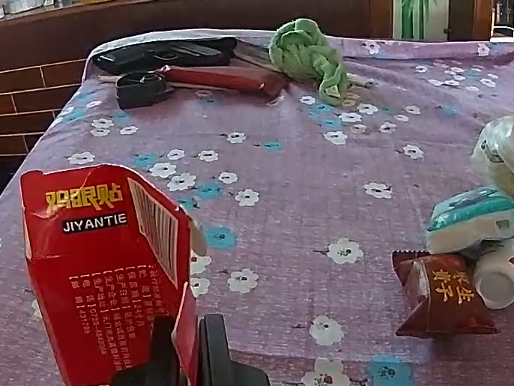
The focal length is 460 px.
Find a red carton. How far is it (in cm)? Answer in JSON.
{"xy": [94, 265], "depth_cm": 11.2}
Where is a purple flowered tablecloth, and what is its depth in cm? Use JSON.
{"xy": [288, 176], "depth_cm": 36.4}
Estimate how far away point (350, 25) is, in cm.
83.8
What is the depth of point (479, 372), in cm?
18.7
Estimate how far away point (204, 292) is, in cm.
26.4
